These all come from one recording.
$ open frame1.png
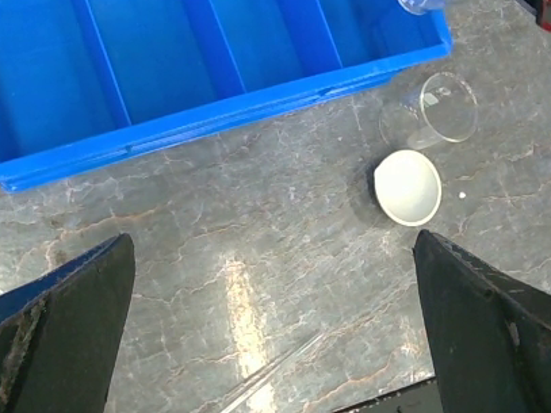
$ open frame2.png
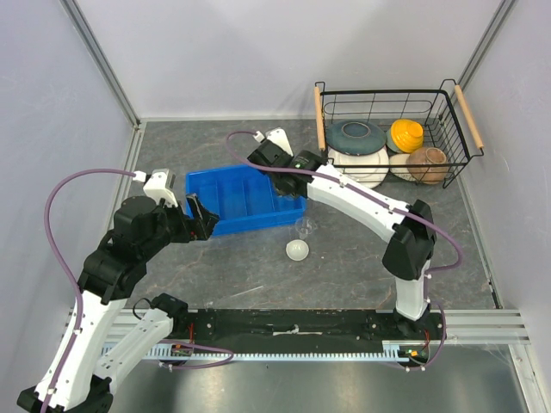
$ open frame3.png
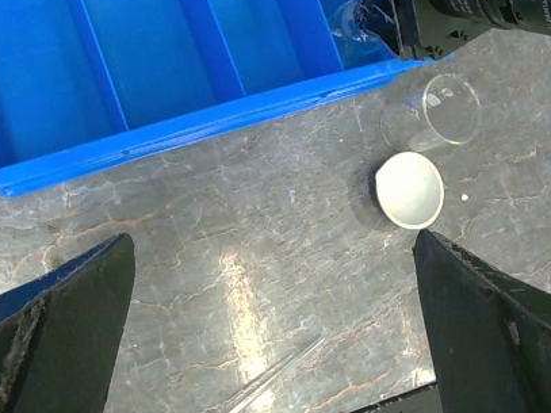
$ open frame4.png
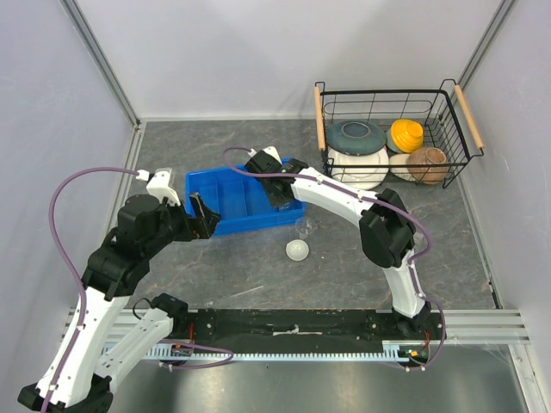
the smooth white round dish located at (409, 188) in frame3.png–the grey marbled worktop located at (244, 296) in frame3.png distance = 17 cm
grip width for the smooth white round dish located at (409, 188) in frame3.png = 7 cm
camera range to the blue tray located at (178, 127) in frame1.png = 32 cm
